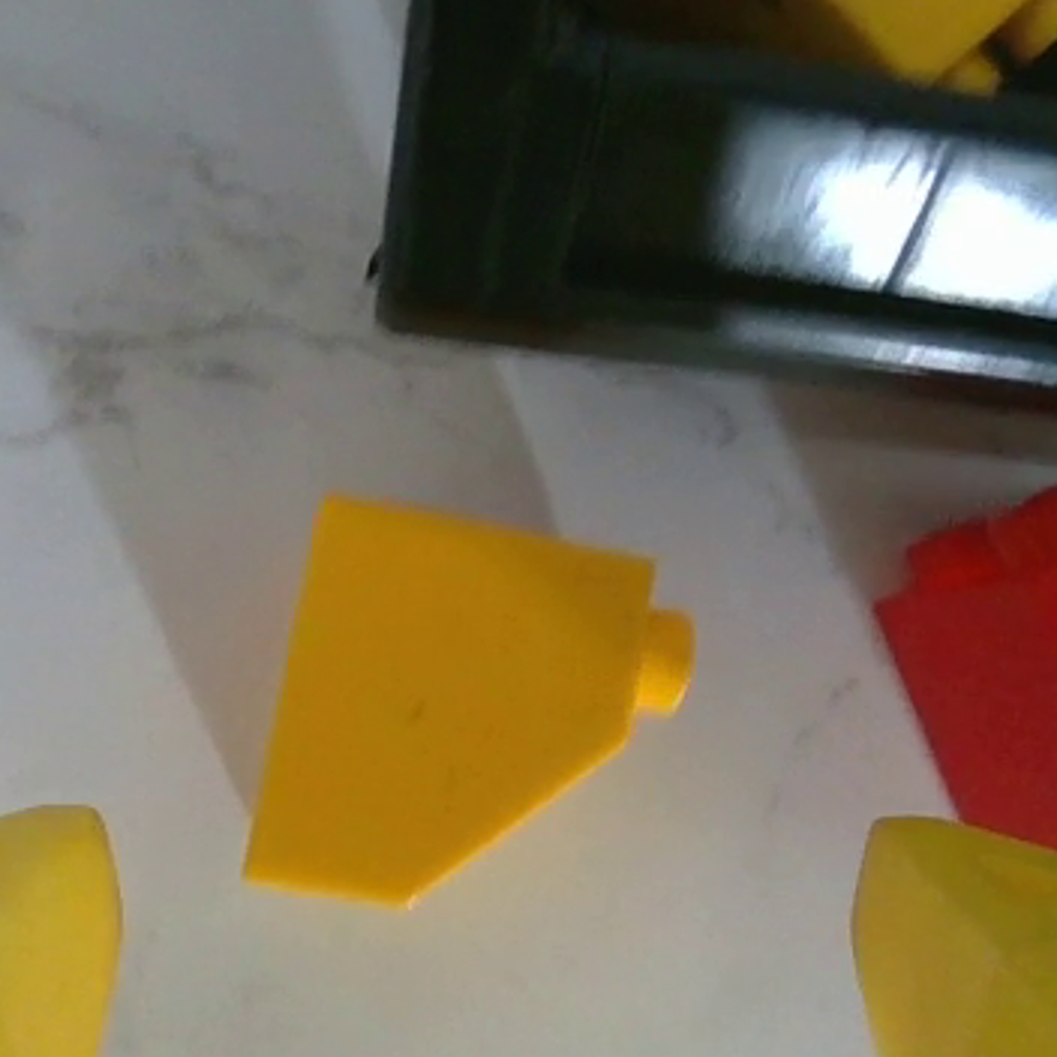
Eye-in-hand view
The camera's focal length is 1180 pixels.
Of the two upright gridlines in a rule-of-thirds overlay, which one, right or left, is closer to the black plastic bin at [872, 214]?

right

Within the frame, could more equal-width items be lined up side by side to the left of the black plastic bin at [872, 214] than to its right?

yes

